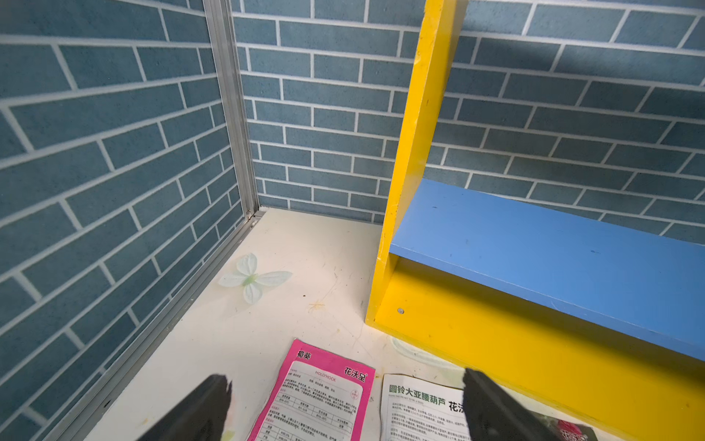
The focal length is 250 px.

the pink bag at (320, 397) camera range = 28.1cm.
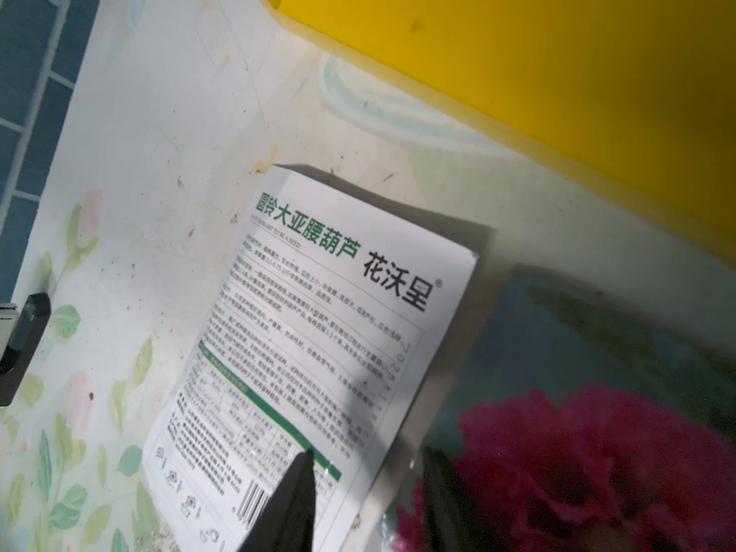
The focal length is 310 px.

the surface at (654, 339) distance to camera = 8.1cm.
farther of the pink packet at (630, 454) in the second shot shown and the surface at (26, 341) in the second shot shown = The surface at (26, 341) in the second shot shown.
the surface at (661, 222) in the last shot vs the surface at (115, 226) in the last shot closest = The surface at (661, 222) in the last shot.
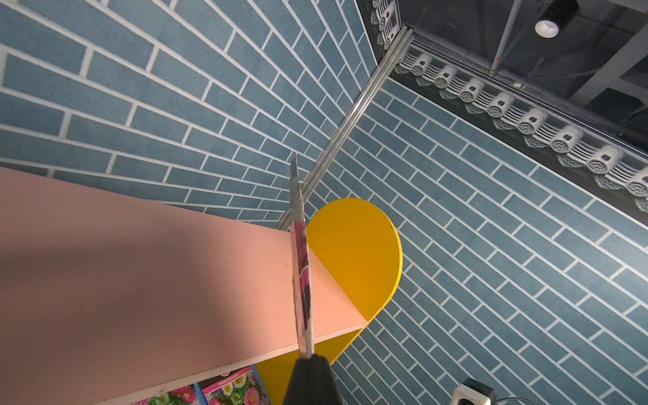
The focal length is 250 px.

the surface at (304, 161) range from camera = 79.0cm.
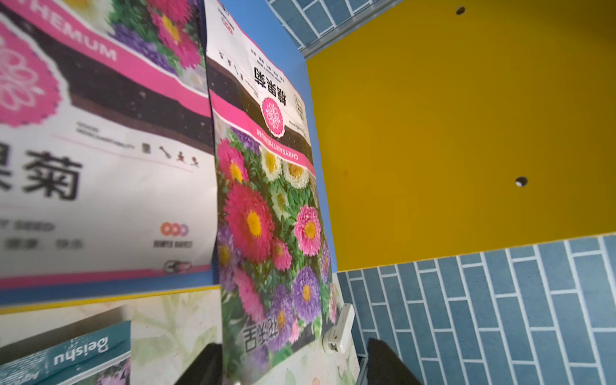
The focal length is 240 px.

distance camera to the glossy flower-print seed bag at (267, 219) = 12.5cm.
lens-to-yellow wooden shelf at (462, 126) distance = 18.1cm.
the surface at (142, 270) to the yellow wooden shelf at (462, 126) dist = 20.5cm.
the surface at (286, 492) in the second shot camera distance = 7.3cm.
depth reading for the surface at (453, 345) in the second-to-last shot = 68.6cm.
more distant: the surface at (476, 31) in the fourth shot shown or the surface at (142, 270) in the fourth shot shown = The surface at (476, 31) in the fourth shot shown.
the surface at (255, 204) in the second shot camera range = 15.3cm.
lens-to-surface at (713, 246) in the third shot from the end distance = 7.8cm.
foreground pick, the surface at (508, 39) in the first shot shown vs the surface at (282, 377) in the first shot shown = The surface at (282, 377) in the first shot shown.
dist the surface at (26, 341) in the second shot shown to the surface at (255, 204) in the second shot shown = 26.2cm.
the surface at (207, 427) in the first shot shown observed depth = 7.7cm.
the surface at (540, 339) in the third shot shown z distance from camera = 61.3cm.
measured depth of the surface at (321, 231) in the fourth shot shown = 18.1cm.
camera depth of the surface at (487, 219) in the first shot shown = 32.5cm.
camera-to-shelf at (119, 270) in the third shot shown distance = 18.2cm.
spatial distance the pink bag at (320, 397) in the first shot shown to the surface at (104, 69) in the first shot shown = 43.6cm.
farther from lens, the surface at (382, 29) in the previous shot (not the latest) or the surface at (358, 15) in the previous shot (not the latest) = The surface at (382, 29) in the previous shot (not the latest).
